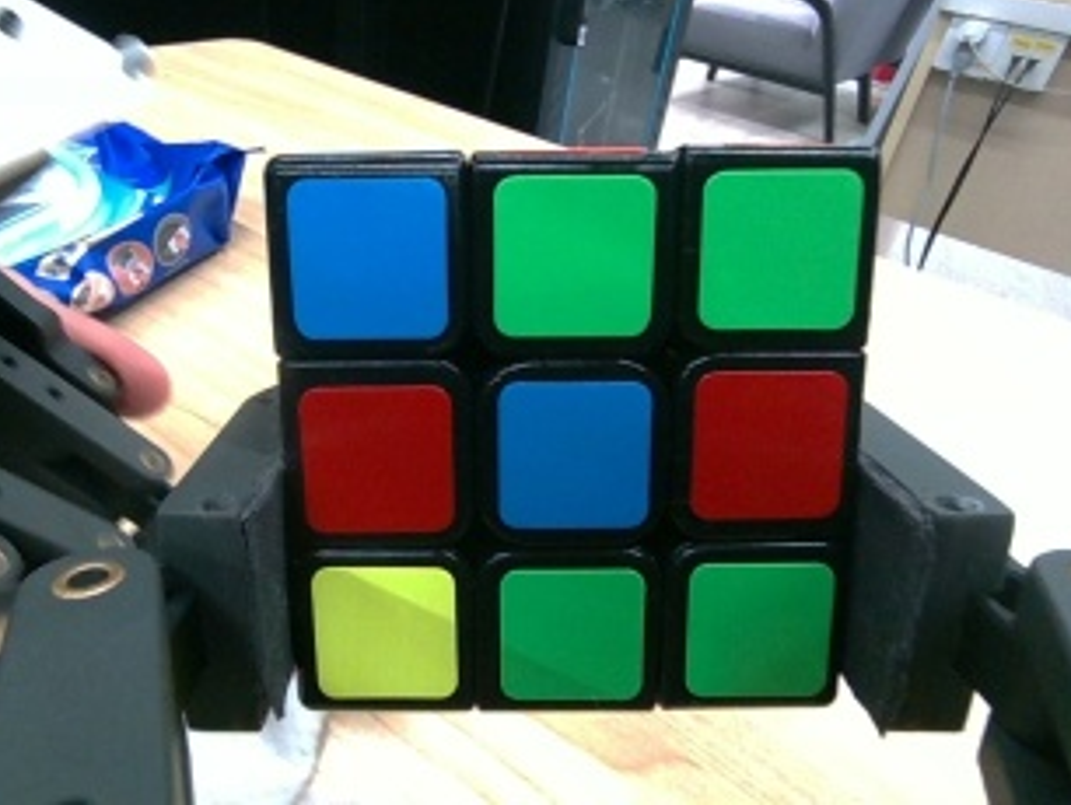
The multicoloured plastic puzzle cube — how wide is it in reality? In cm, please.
5.9 cm

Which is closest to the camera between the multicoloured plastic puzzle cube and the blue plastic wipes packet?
The multicoloured plastic puzzle cube

